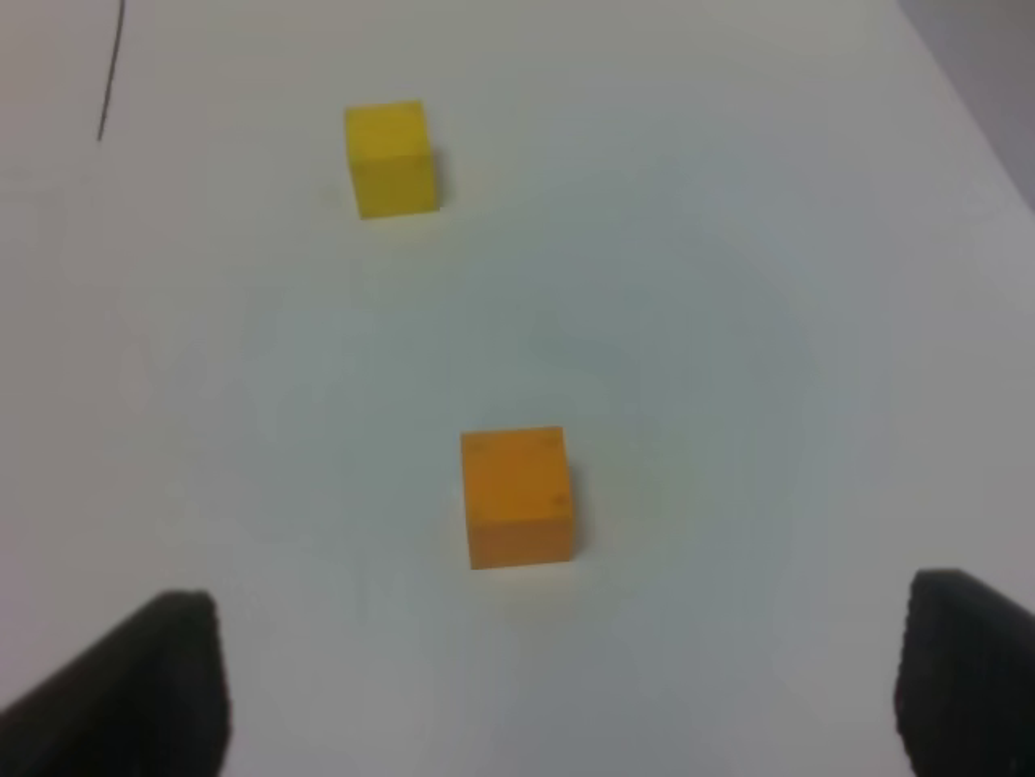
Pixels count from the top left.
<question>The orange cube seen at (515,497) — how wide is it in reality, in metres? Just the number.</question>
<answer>0.040</answer>
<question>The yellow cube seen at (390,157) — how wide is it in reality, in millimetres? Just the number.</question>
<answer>40</answer>
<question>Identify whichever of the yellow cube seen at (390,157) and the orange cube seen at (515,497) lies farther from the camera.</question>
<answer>yellow cube</answer>
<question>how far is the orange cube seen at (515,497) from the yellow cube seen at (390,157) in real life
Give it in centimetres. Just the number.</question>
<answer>19.4</answer>
